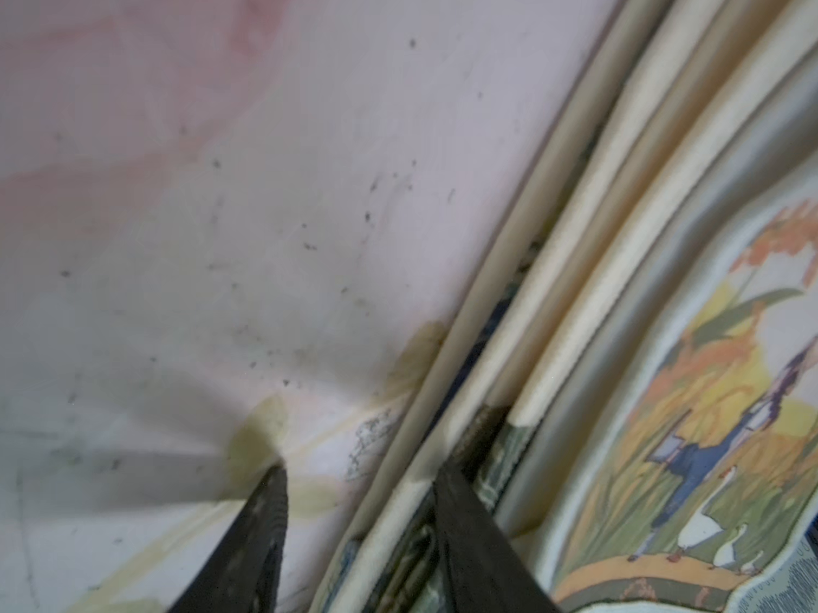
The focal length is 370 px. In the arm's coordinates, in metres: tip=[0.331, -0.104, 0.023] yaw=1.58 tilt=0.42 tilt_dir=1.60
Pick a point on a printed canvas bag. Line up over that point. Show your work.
Printed canvas bag: pixel (722, 385)
Spot straight below the gripper: (351, 459)
Gap right in the picture ≈ 0.132 m
Gap up in the picture ≈ -0.003 m
Picture right, in the arm's axes = (cos(yaw), sin(yaw)) = (cos(1.58), sin(1.58)) = (-0.009, 1.000)
Picture up, in the arm's axes = (-sin(yaw), cos(yaw)) = (-1.000, -0.009)
Move = gap right · picture right + gap up · picture up = 0.132 · (-0.009, 1.000) + (-0.003) · (-1.000, -0.009) = (0.002, 0.132) m
New position = tip + move = (0.331, -0.104) + (0.002, 0.132) = (0.333, 0.028) m
Distance to move = √(0.002² + 0.132²) = 0.132 m
Lined up to begin with (within 0.02 m)? 0.132 ≥ 0.02, so no
